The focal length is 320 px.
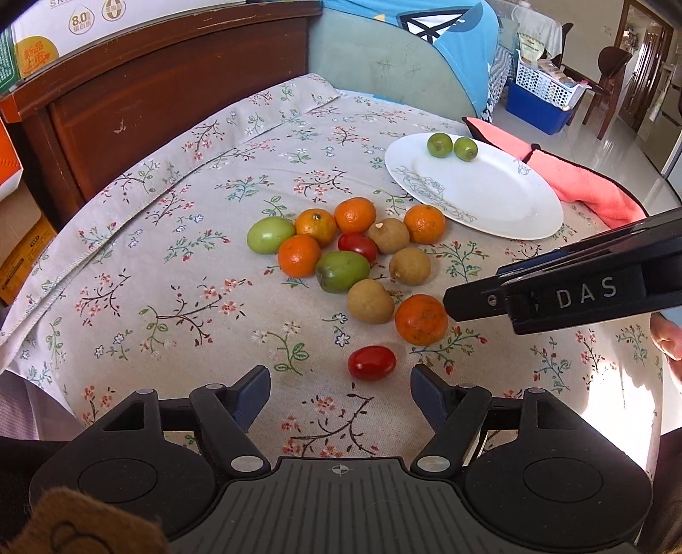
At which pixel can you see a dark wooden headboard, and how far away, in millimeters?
[170, 85], 259 millimeters

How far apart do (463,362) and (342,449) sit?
0.09 m

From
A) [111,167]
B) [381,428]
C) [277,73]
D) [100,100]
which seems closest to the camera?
[381,428]

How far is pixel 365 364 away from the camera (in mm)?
174

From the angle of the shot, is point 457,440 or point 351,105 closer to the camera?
point 457,440

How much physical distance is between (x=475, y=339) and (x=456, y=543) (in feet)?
0.59

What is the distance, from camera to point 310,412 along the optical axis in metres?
0.17

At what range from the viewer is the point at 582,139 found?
152.2 centimetres

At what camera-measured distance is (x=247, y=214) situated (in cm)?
26.1

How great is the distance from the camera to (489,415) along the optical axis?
0.09m

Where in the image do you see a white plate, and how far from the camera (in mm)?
(503, 200), 298 mm

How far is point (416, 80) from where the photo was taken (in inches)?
17.09

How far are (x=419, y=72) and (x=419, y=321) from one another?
0.46 metres

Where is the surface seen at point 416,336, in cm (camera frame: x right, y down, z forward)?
(4.4, 2.5, 18.3)

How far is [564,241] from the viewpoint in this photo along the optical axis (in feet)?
0.91

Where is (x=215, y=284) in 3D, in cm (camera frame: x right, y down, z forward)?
(-9.2, -0.8, 21.9)

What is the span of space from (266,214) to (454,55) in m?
0.40

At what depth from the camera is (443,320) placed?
0.18 meters
